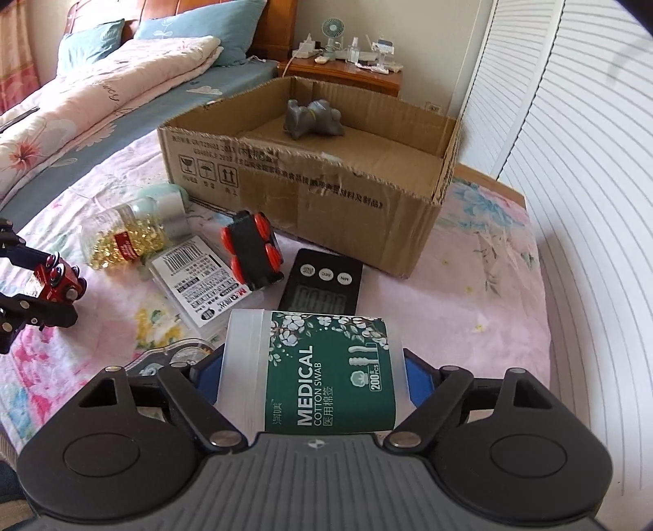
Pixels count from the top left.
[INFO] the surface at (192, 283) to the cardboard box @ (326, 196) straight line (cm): 11.4
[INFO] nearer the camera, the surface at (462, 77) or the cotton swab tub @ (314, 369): cotton swab tub @ (314, 369)
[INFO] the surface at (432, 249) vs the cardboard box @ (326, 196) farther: surface at (432, 249)
